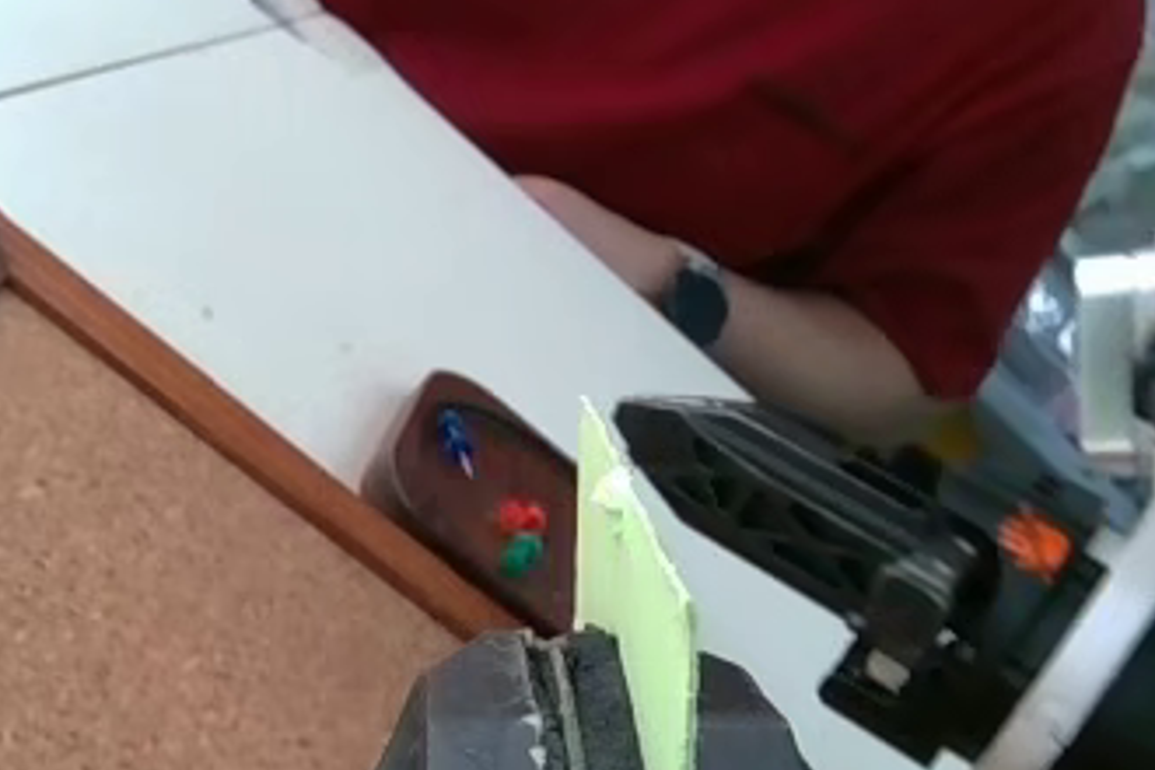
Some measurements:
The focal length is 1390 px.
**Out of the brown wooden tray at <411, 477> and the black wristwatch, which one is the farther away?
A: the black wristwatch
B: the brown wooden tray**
A

